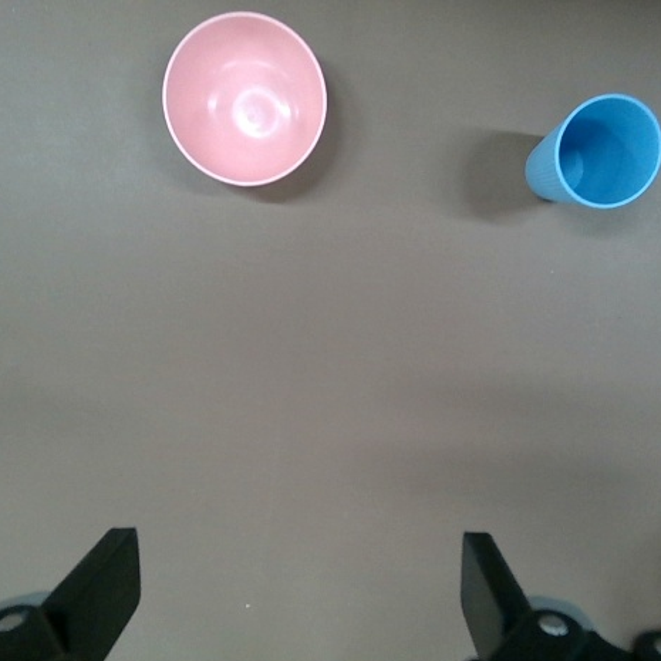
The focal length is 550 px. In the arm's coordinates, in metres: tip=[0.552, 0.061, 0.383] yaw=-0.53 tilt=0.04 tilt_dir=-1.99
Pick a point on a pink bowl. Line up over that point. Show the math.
Pink bowl: pixel (245, 84)
Going straight down, the gripper lands at: (325, 343)
Offset right in the picture: about -0.067 m
Offset up in the picture: about 0.239 m
Picture right, in the arm's axes = (cos(yaw), sin(yaw)) = (cos(-0.53), sin(-0.53)) = (0.863, -0.506)
Picture up, in the arm's axes = (-sin(yaw), cos(yaw)) = (0.506, 0.863)
Move = offset right * picture right + offset up * picture up = -0.067 * (0.863, -0.506) + 0.239 * (0.506, 0.863) = (0.063, 0.240) m
Goal = tip + move = (0.552, 0.061) + (0.063, 0.240) = (0.615, 0.301) m
Distance to move = sqrt(0.063^2 + 0.240^2) = 0.248 m
Lined up to begin with (within 0.02 m)? 0.248 >= 0.02, so no
